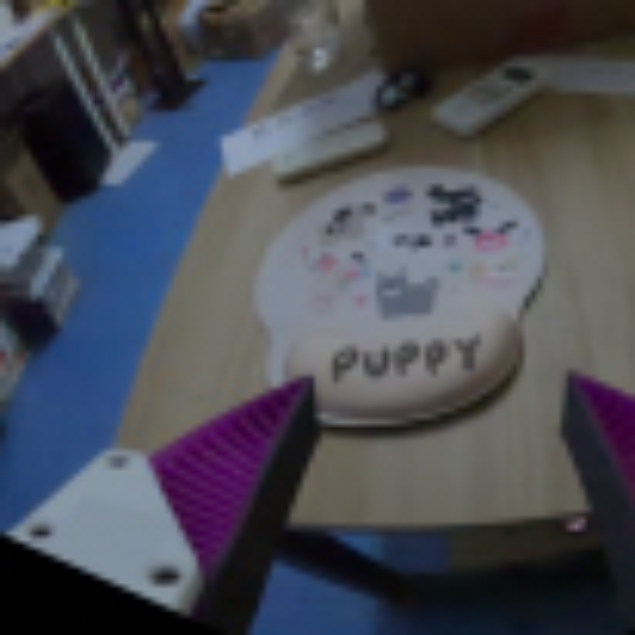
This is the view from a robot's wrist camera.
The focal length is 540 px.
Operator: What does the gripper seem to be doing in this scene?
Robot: It seems to be open and positioned over the near edge of the table, perhaps about to reach for something.
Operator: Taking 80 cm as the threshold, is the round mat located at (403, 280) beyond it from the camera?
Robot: No
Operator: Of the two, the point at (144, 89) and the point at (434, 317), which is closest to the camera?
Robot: The point at (434, 317)
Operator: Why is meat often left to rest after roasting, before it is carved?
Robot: Resting helps the meat hold on to its juices when it is cut.
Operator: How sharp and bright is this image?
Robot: The image is blurry and rather dim.
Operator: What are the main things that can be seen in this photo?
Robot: Table, mouse pad, remote-like device, small dark object, papers, gripper jaws
